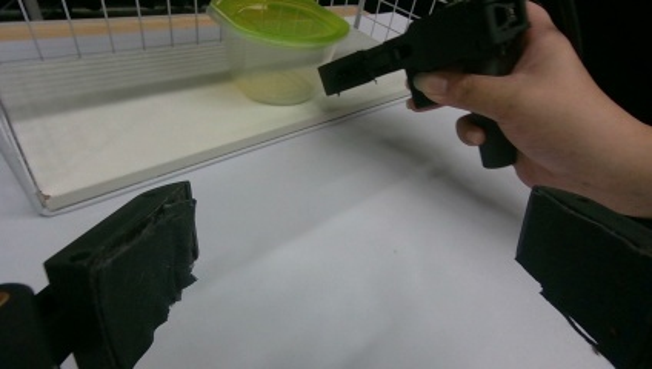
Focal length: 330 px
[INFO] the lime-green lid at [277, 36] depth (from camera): 24cm
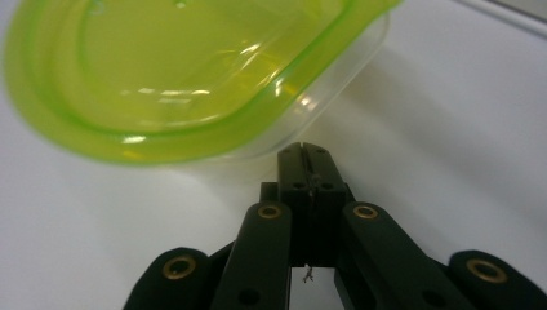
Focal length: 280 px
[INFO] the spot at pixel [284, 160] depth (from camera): 9cm
